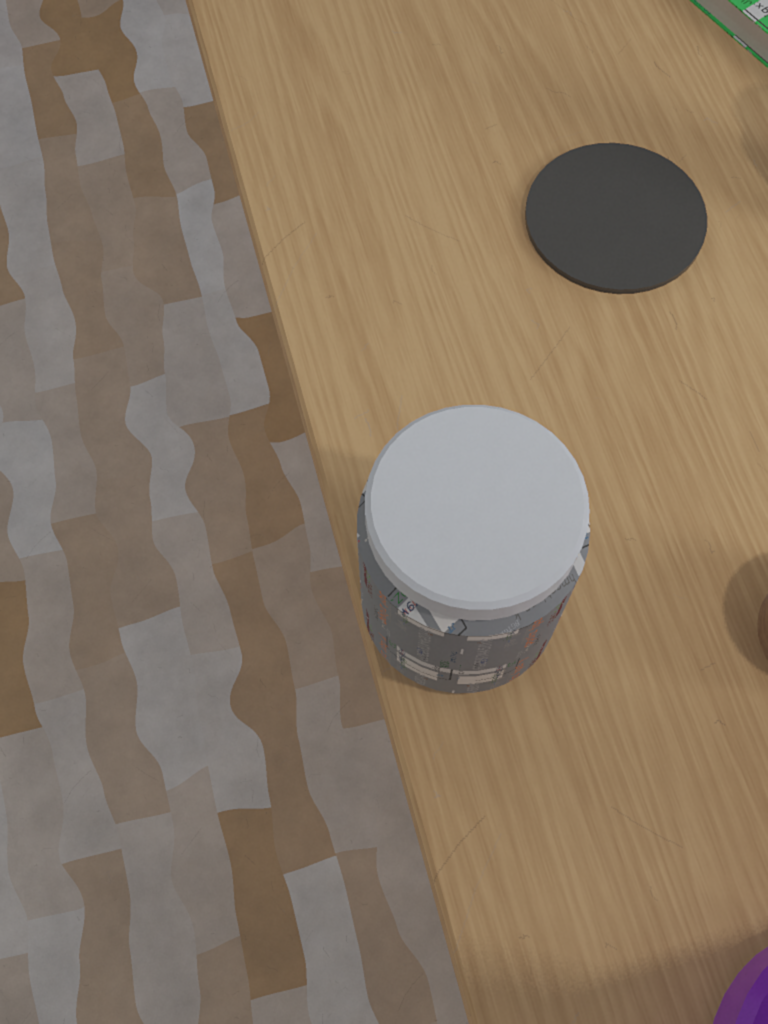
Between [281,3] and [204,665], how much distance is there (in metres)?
0.703

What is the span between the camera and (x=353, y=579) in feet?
1.514

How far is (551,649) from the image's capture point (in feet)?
1.472

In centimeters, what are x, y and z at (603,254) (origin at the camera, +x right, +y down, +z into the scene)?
(10.4, -12.2, 52.1)

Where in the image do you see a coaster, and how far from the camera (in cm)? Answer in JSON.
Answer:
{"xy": [616, 218], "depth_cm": 52.9}

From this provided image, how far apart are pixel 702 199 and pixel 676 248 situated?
1.29 inches

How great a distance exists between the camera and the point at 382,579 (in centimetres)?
37.1

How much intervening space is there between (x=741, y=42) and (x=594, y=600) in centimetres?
32.3

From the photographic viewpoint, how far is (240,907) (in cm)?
103.9

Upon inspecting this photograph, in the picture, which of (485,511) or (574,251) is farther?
(574,251)

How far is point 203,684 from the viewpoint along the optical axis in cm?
112.4

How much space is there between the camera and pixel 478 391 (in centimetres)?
49.7

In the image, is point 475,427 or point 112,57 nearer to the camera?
point 475,427

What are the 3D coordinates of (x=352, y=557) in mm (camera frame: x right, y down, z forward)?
(-13, 19, 465)

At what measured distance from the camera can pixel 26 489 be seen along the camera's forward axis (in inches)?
47.70

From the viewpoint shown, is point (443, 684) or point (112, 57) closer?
point (443, 684)

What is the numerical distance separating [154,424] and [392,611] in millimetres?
914

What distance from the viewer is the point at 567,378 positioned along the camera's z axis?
0.499 m
